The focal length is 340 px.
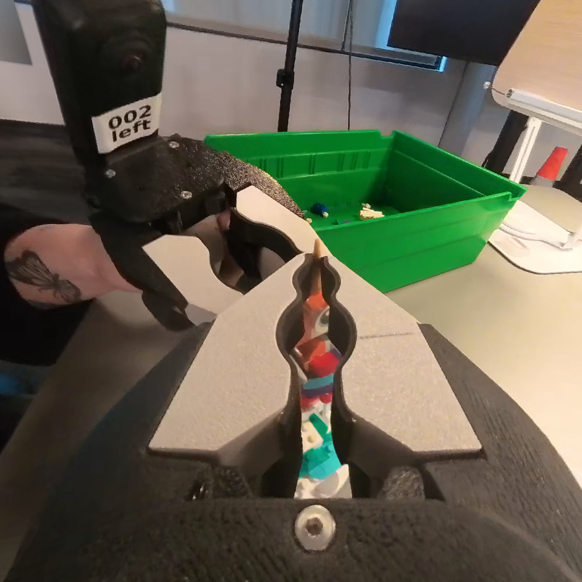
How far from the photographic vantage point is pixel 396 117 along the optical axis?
2642 mm

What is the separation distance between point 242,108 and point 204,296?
2.779 m

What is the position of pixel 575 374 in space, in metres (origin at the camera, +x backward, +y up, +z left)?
(-0.285, -0.075, -0.255)

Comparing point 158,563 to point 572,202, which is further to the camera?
point 572,202

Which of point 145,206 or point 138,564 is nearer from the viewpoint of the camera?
point 138,564

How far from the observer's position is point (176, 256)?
0.572 ft

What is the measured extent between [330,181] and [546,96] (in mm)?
309

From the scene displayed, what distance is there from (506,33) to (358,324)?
1.559 metres

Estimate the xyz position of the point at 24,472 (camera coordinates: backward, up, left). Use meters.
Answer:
(-0.203, -0.100, 0.144)

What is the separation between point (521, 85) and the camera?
467mm

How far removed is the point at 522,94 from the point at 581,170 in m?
1.499

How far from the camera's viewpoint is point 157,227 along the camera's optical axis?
19.1cm

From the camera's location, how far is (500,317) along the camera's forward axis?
0.338 meters

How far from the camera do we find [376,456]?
0.222 feet

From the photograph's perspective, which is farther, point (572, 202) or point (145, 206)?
point (572, 202)

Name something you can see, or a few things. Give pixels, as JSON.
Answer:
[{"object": "tan horn", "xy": [315, 256]}]

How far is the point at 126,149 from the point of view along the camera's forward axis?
0.199 meters

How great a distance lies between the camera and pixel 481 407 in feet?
0.227
